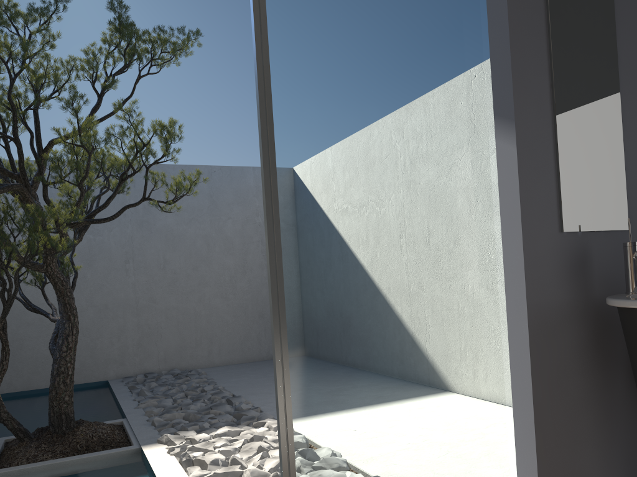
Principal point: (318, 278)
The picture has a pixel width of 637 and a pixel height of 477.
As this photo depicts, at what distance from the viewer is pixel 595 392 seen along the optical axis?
2.05 m

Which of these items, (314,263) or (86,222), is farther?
(86,222)

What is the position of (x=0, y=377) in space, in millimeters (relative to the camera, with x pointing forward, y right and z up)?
(3831, -2211, -690)

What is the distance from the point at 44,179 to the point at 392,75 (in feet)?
8.89

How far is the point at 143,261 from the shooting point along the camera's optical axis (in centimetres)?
713

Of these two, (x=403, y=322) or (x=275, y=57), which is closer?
(x=275, y=57)

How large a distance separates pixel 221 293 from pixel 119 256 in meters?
1.41

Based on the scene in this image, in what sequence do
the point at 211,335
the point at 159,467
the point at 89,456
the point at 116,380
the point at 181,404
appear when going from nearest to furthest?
the point at 159,467
the point at 89,456
the point at 181,404
the point at 116,380
the point at 211,335

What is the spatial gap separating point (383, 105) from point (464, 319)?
2.60 feet

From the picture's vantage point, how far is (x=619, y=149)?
6.97 ft

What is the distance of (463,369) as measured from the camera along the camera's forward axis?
194 centimetres

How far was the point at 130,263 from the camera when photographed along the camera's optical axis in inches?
278

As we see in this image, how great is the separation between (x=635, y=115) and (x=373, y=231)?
49.1 inches

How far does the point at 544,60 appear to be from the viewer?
1984 millimetres

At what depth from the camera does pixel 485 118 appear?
201 cm

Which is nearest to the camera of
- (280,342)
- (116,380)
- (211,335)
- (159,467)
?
(280,342)

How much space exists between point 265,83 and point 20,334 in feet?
19.9

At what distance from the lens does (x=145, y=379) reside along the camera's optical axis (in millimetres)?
6638

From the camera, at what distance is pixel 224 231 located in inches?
299

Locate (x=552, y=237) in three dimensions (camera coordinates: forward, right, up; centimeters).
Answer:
(197, 84, 15)

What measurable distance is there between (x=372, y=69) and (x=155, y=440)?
3.20 meters

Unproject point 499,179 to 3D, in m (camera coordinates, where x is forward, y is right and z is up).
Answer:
(2.00, 0.66, 0.36)
